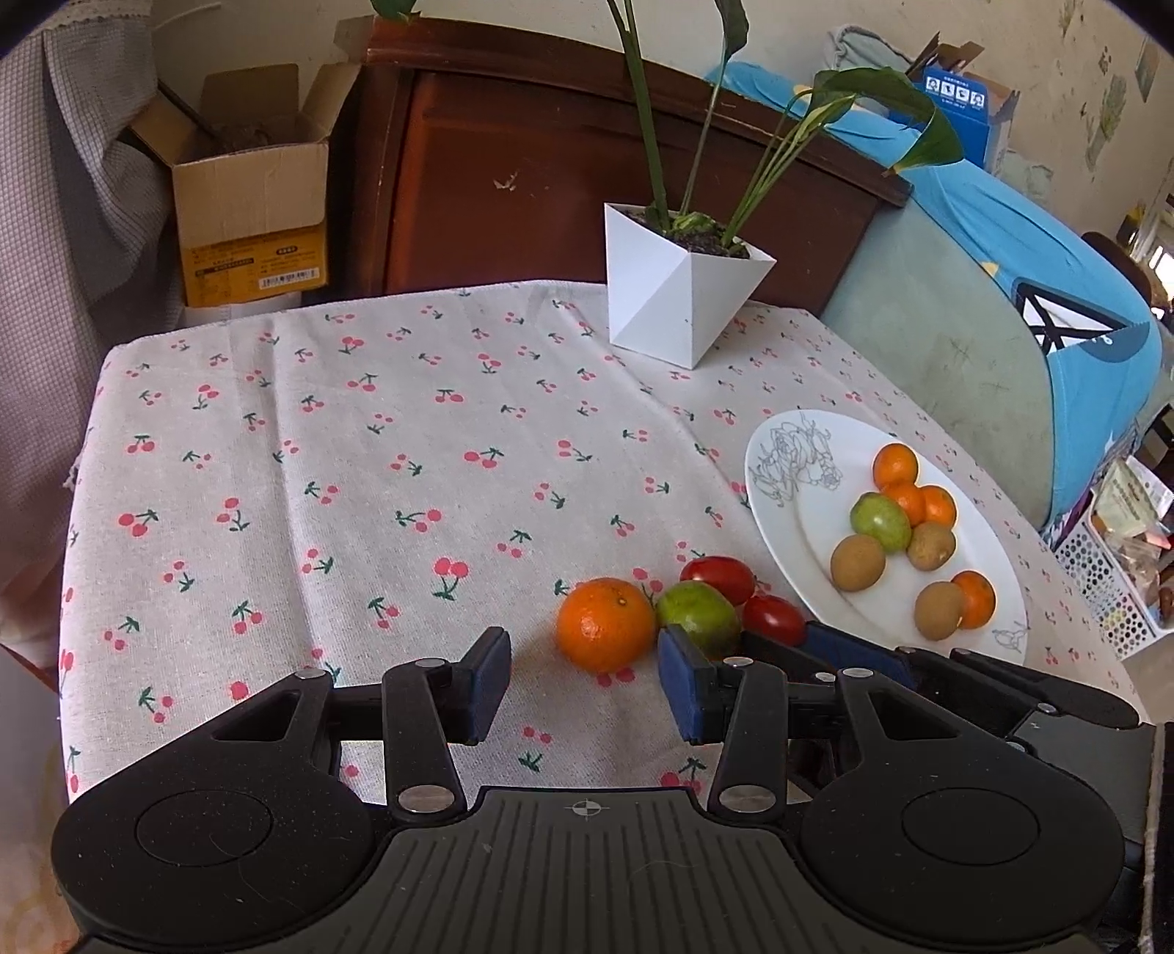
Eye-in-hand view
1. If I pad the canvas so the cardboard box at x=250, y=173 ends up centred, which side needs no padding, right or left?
Right.
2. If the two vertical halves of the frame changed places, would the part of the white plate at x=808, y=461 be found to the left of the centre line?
Yes.
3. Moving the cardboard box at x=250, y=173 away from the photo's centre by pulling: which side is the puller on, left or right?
Left.
